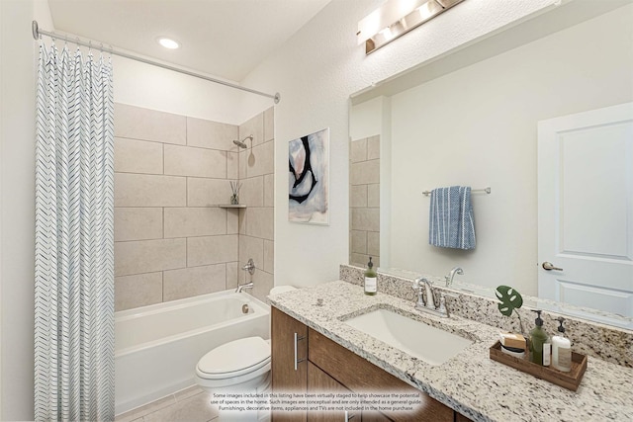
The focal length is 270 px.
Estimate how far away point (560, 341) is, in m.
0.708
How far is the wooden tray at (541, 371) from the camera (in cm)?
71.8
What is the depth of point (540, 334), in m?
0.750
